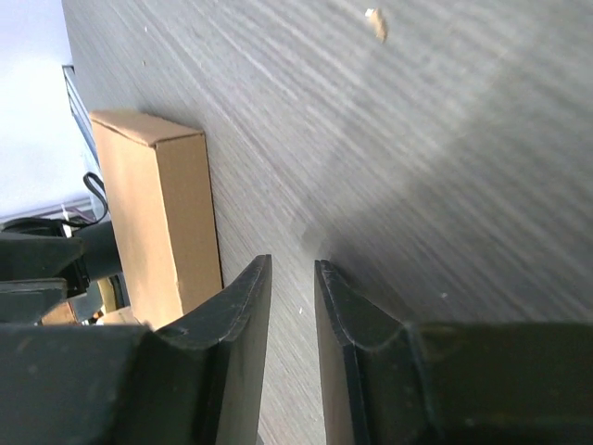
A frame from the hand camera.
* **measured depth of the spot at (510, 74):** 76 millimetres
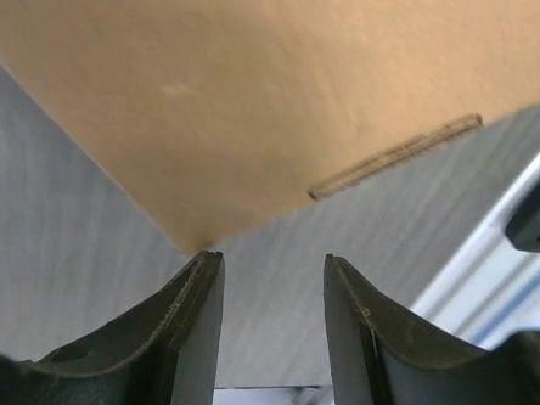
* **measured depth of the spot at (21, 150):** 143 millimetres
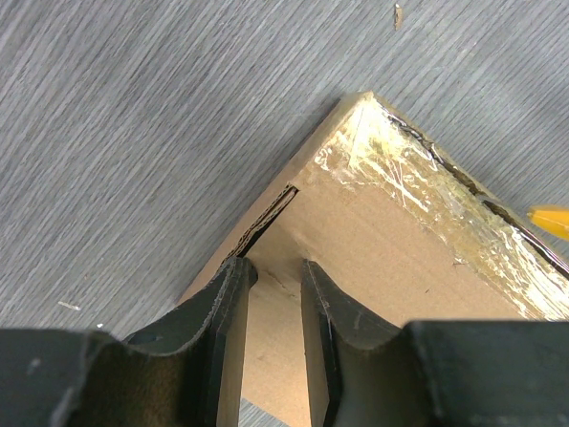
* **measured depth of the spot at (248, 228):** 150 millimetres
